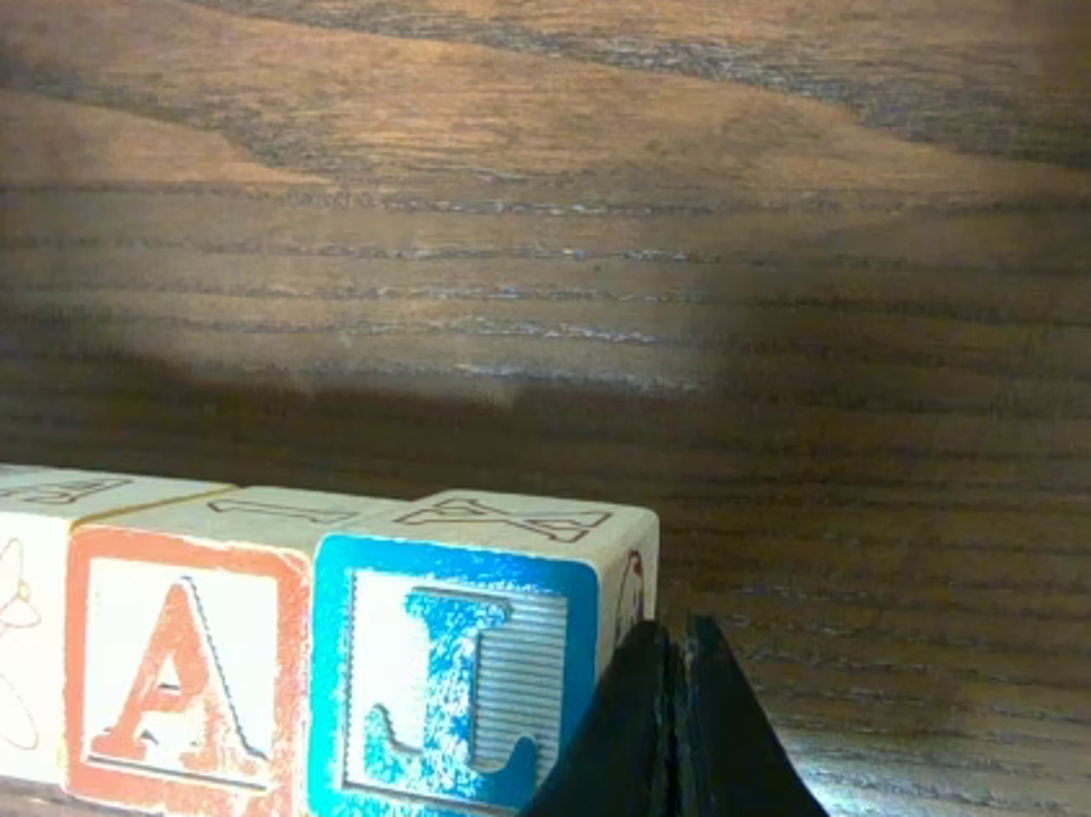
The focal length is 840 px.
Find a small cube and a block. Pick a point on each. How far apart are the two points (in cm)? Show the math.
Small cube: at (190, 570), depth ~ 8.5 cm
Block: at (484, 590), depth ~ 8.0 cm
Offset in the image plane ~ 3.1 cm
Depth offset = 8.5 - 8.0 = 0.5 cm
Total distance = sqrt(offset in the image plane**2 + depth offset**2) = sqrt(3.1**2 + 0.5**2) = 3.1 cm
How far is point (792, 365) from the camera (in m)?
0.104
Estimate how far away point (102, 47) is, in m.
0.123
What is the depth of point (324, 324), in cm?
11.6
